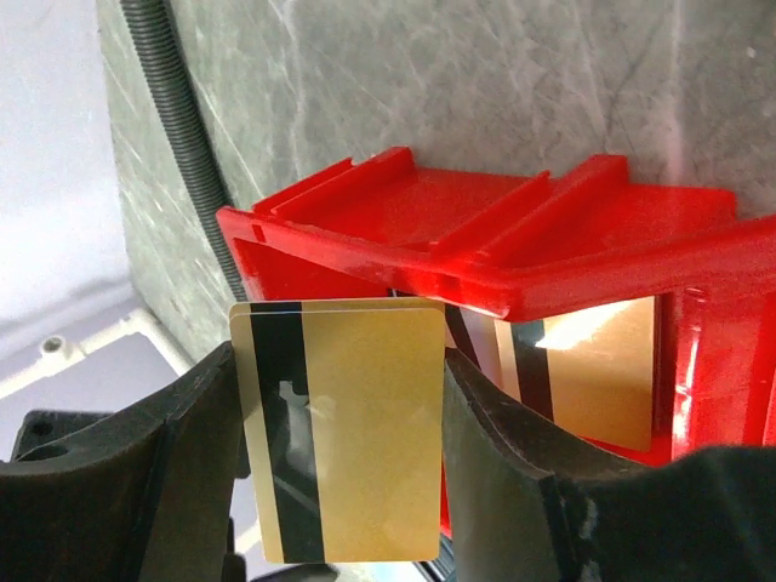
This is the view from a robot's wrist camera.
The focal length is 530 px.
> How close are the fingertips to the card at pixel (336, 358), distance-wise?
0.6in
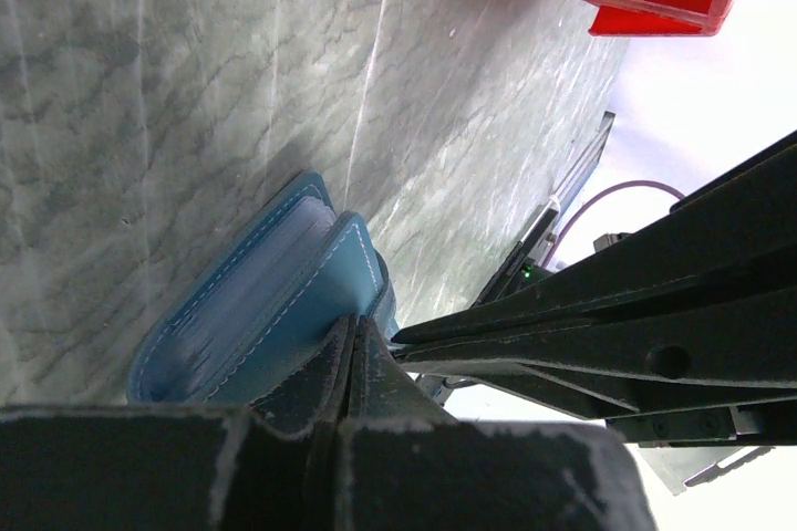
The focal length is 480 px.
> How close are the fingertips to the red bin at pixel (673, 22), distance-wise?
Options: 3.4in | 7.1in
7.1in
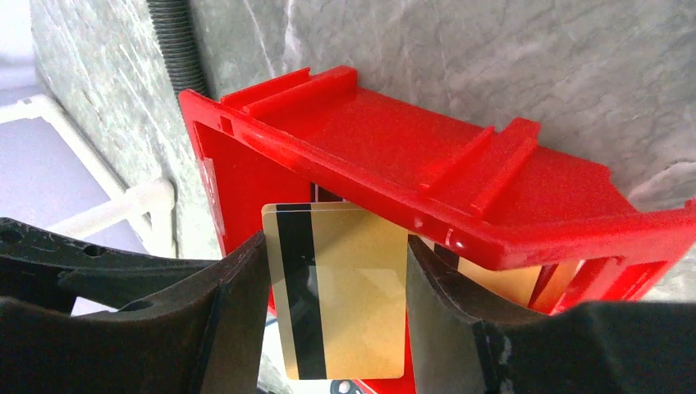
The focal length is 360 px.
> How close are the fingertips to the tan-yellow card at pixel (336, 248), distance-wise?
0.5in
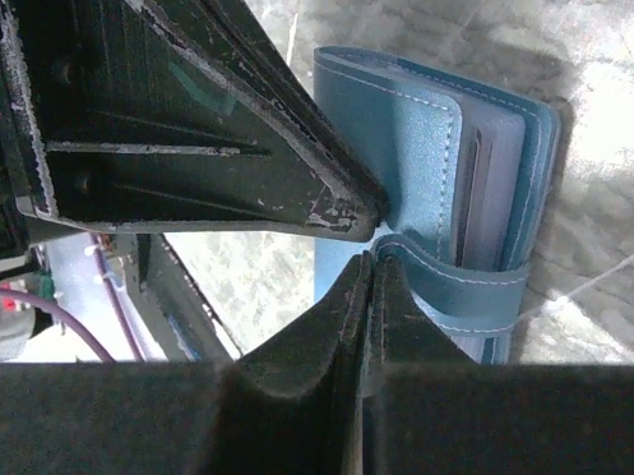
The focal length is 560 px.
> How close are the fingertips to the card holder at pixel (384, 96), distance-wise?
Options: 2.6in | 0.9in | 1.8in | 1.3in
1.8in
